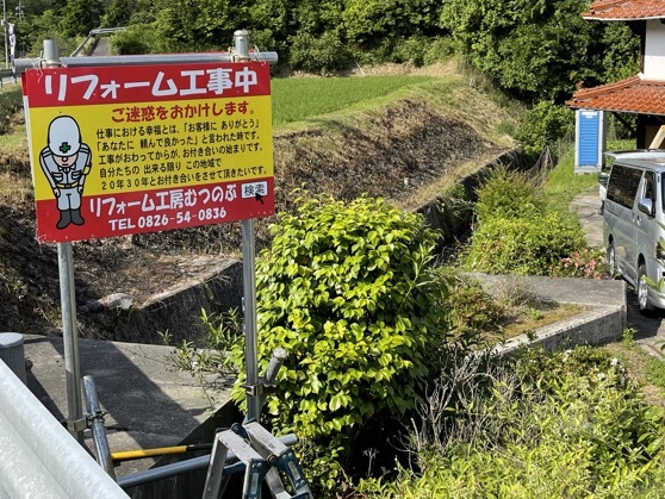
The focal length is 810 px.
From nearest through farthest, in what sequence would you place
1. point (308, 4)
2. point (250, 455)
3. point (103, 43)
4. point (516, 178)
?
1. point (250, 455)
2. point (516, 178)
3. point (308, 4)
4. point (103, 43)

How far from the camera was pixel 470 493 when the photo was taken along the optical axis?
3.69m

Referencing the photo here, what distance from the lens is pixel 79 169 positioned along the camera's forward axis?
11.6 feet

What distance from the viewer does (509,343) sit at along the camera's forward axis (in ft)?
26.8

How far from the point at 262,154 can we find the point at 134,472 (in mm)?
1601

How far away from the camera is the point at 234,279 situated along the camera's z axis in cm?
1073

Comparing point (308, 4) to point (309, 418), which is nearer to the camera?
point (309, 418)

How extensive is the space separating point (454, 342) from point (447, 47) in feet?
96.5

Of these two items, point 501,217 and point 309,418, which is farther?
point 501,217

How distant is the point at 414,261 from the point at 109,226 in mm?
2246

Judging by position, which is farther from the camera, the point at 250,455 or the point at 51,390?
the point at 51,390

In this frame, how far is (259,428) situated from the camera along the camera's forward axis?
3207mm

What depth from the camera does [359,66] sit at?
122ft

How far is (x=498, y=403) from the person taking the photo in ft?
17.7

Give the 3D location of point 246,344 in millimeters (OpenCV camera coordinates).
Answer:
(-420, 457, 3946)

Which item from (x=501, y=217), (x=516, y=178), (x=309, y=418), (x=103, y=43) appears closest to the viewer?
(x=309, y=418)

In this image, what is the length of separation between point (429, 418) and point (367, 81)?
2588 cm

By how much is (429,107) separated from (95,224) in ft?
77.6

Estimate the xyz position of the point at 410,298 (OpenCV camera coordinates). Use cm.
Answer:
(50, 31, 532)

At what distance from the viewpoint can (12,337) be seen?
3.17m

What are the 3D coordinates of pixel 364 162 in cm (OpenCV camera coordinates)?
(76, -211, 1954)

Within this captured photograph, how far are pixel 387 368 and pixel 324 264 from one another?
2.48 ft

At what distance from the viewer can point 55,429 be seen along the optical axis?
205 centimetres
